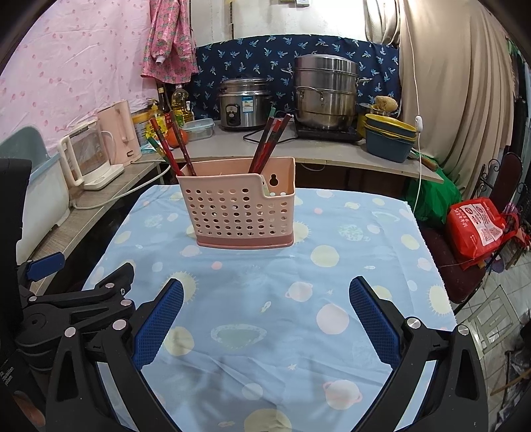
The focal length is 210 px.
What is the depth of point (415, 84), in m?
0.65
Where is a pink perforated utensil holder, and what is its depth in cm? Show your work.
Pixel: (231, 212)
Edge pixels: (186, 204), (294, 202)
Size in pixels = √((294 − 186)² + (204 − 202)²) = 108 px
Physical size ≈ 18.0 cm
Depth = focal length × physical size ÷ size in pixels = 210 × 18.0 ÷ 108 = 35.0 cm
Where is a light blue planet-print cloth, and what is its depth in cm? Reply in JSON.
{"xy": [266, 345], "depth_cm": 23.3}
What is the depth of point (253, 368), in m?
0.21
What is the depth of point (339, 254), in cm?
35.0
